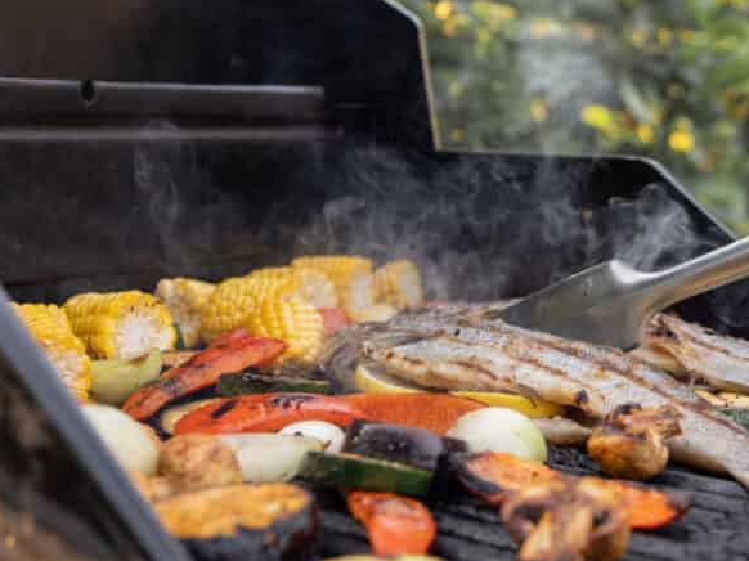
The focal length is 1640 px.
For the grilled mushroom near [568, 528] versus the red bell pepper slice near [203, 372], closer to the camera is the grilled mushroom.
